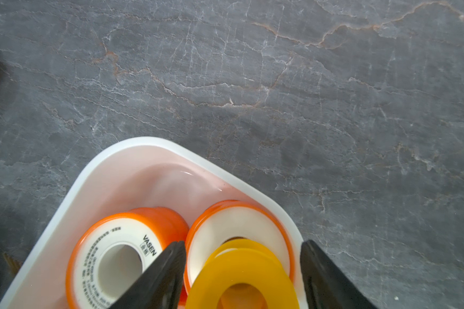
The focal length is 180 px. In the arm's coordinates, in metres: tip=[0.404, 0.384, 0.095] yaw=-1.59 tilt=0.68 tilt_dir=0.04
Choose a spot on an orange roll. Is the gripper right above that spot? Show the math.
Orange roll: pixel (235, 218)
Where the gripper would land: (243, 249)
Error right in the picture ≈ -0.007 m
Error up in the picture ≈ 0.011 m
Picture right, in the arm's axes = (cos(yaw), sin(yaw)) = (cos(-1.59), sin(-1.59)) = (-0.019, -1.000)
Picture up, in the arm's axes = (-sin(yaw), cos(yaw)) = (1.000, -0.019)
Move = error right · picture right + error up · picture up = -0.007 · (-0.019, -1.000) + 0.011 · (1.000, -0.019) = (0.011, 0.007) m
Target = tip + move = (0.404, 0.384) + (0.011, 0.007) = (0.415, 0.391) m
Distance to move = √(0.011² + 0.007²) = 0.013 m
Lined up (within 0.02 m)? 0.013 < 0.02, so yes
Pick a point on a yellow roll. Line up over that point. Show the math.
Yellow roll: pixel (241, 276)
Where the gripper would land: (243, 249)
Error right in the picture ≈ -0.001 m
Error up in the picture ≈ -0.012 m
Picture right, in the arm's axes = (cos(yaw), sin(yaw)) = (cos(-1.59), sin(-1.59)) = (-0.019, -1.000)
Picture up, in the arm's axes = (-sin(yaw), cos(yaw)) = (1.000, -0.019)
Move = error right · picture right + error up · picture up = -0.001 · (-0.019, -1.000) + (-0.012) · (1.000, -0.019) = (-0.012, 0.001) m
Target = tip + move = (0.404, 0.384) + (-0.012, 0.001) = (0.392, 0.385) m
Distance to move = √((-0.012)² + 0.001²) = 0.012 m
Lined up already (within 0.02 m)? 0.012 < 0.02, so yes
